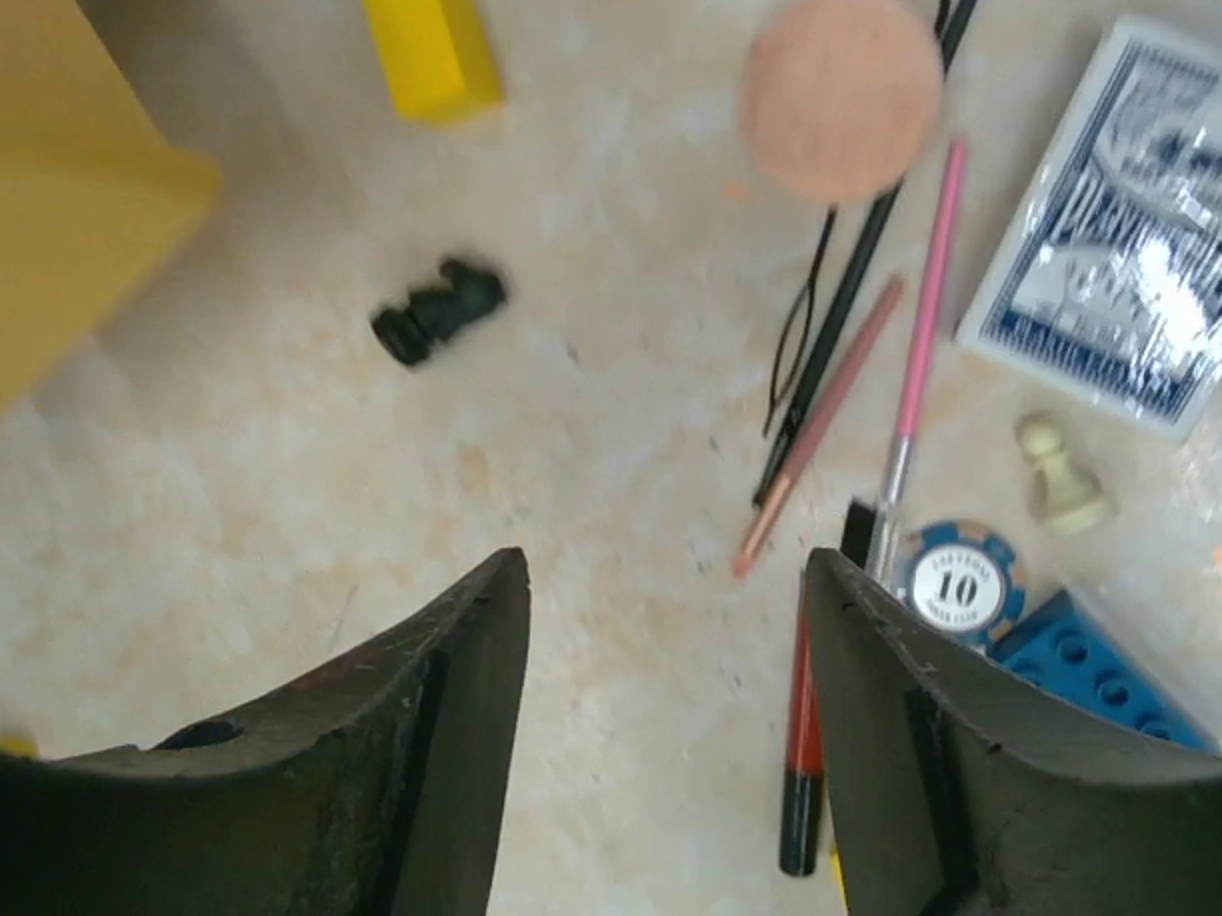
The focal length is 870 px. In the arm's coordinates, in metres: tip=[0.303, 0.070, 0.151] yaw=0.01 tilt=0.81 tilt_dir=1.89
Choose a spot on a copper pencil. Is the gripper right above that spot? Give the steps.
Copper pencil: at (823, 429)
Where the gripper would land: (798, 464)
Error right in the image ≈ 0.007 m
Error up in the image ≈ 0.011 m
Image right, in the arm's axes = (cos(yaw), sin(yaw)) = (cos(0.01), sin(0.01)) = (1.000, 0.010)
Image up, in the arm's axes = (-sin(yaw), cos(yaw)) = (-0.010, 1.000)
Move = error right · image right + error up · image up = 0.007 · (1.000, 0.010) + 0.011 · (-0.010, 1.000) = (0.007, 0.011) m
Target = tip + move = (0.303, 0.070) + (0.007, 0.011) = (0.310, 0.081) m
Distance to move = √(0.007² + 0.011²) = 0.013 m
Lined up (within 0.02 m)? 0.013 < 0.02, so yes
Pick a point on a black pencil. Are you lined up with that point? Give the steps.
Black pencil: at (857, 275)
Where the gripper would land: (798, 464)
Error right in the image ≈ 0.017 m
Error up in the image ≈ 0.058 m
Image right, in the arm's axes = (cos(yaw), sin(yaw)) = (cos(0.01), sin(0.01)) = (1.000, 0.010)
Image up, in the arm's axes = (-sin(yaw), cos(yaw)) = (-0.010, 1.000)
Move = error right · image right + error up · image up = 0.017 · (1.000, 0.010) + 0.058 · (-0.010, 1.000) = (0.016, 0.058) m
Target = tip + move = (0.303, 0.070) + (0.016, 0.058) = (0.319, 0.128) m
Distance to move = √(0.016² + 0.058²) = 0.060 m
Lined up (within 0.02 m)? 0.060 ≥ 0.02, so no
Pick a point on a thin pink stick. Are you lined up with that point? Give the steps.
Thin pink stick: at (923, 337)
Where the gripper would land: (798, 464)
Error right in the image ≈ 0.036 m
Error up in the image ≈ 0.040 m
Image right, in the arm's axes = (cos(yaw), sin(yaw)) = (cos(0.01), sin(0.01)) = (1.000, 0.010)
Image up, in the arm's axes = (-sin(yaw), cos(yaw)) = (-0.010, 1.000)
Move = error right · image right + error up · image up = 0.036 · (1.000, 0.010) + 0.040 · (-0.010, 1.000) = (0.036, 0.040) m
Target = tip + move = (0.303, 0.070) + (0.036, 0.040) = (0.339, 0.110) m
Distance to move = √(0.036² + 0.040²) = 0.054 m
Lined up (within 0.02 m)? 0.054 ≥ 0.02, so no
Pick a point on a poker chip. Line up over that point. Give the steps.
Poker chip: at (961, 581)
Where the gripper would land: (798, 464)
Error right in the image ≈ 0.050 m
Error up in the image ≈ -0.034 m
Image right, in the arm's axes = (cos(yaw), sin(yaw)) = (cos(0.01), sin(0.01)) = (1.000, 0.010)
Image up, in the arm's axes = (-sin(yaw), cos(yaw)) = (-0.010, 1.000)
Move = error right · image right + error up · image up = 0.050 · (1.000, 0.010) + (-0.034) · (-0.010, 1.000) = (0.050, -0.034) m
Target = tip + move = (0.303, 0.070) + (0.050, -0.034) = (0.353, 0.036) m
Distance to move = √(0.050² + (-0.034)²) = 0.060 m
Lined up already (within 0.02 m)? 0.060 ≥ 0.02, so no
